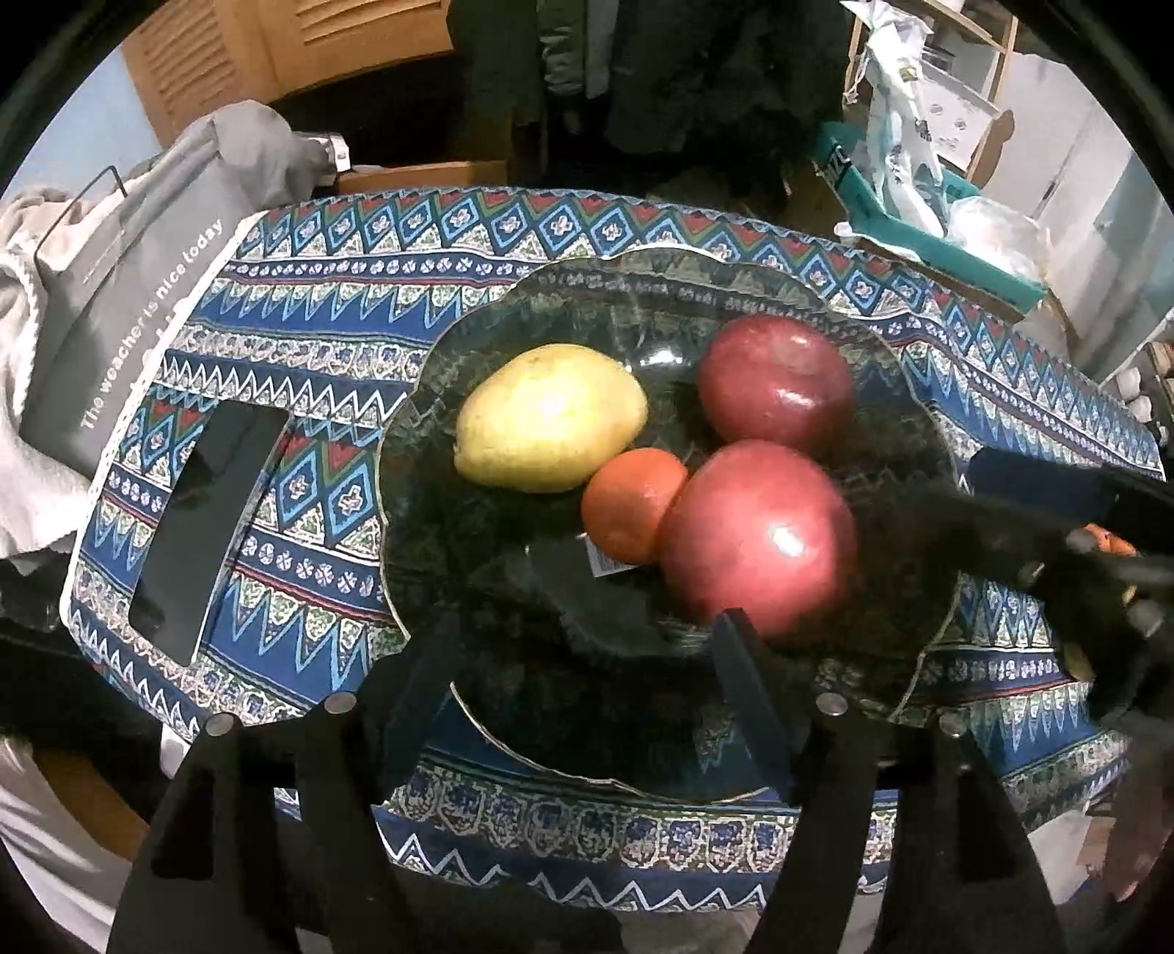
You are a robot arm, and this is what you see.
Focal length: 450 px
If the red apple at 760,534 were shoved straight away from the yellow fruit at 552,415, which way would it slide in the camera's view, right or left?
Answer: right
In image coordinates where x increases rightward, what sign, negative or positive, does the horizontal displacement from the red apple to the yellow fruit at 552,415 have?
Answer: negative
